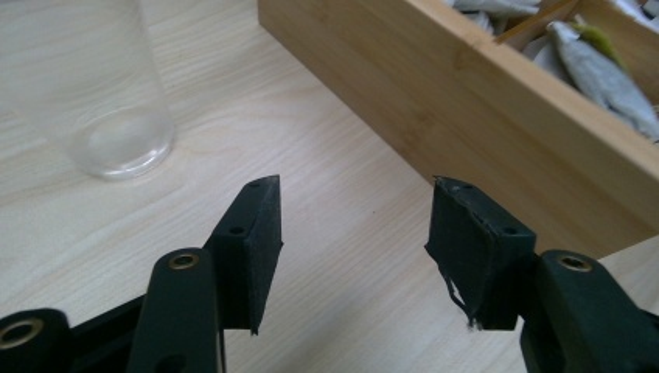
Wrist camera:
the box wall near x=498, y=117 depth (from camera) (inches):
5
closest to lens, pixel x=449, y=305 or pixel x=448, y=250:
pixel x=448, y=250
